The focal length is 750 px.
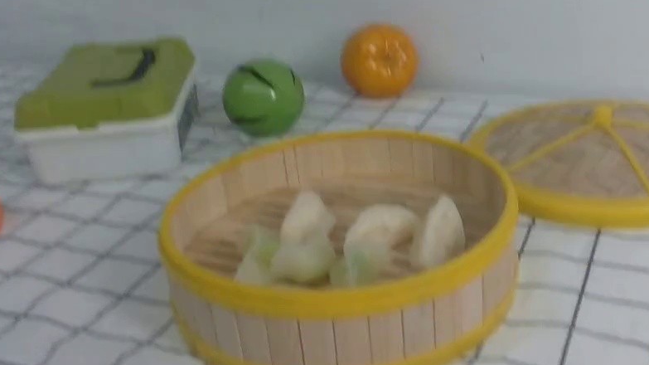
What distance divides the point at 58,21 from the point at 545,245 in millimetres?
753

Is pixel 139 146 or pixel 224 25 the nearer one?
pixel 139 146

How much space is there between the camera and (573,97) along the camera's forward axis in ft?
2.632

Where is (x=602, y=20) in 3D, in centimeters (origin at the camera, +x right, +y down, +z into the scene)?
(28.6, -16.7, 75.5)

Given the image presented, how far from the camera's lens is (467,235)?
0.493 meters

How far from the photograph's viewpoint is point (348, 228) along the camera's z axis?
0.545m

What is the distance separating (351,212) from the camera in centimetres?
56.5

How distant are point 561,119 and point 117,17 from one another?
595mm

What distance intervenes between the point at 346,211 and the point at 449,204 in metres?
0.104

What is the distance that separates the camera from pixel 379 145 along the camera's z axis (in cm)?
60.0

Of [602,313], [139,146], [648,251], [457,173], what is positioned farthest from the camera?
[139,146]

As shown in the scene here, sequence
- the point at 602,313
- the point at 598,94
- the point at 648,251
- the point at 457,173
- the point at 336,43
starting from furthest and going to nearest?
the point at 336,43 → the point at 598,94 → the point at 457,173 → the point at 648,251 → the point at 602,313

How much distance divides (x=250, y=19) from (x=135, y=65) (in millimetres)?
233

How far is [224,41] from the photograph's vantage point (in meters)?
0.949

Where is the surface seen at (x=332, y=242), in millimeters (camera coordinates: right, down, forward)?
(6, 42, 527)

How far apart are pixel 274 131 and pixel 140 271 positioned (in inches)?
9.51

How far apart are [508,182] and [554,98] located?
1.174 ft

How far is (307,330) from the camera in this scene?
0.407 m

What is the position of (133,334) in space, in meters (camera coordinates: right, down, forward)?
(-0.121, 0.098, 0.495)

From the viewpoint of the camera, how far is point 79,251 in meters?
0.586

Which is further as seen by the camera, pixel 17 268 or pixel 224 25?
pixel 224 25

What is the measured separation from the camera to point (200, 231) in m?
0.521

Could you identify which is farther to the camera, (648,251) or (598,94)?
(598,94)
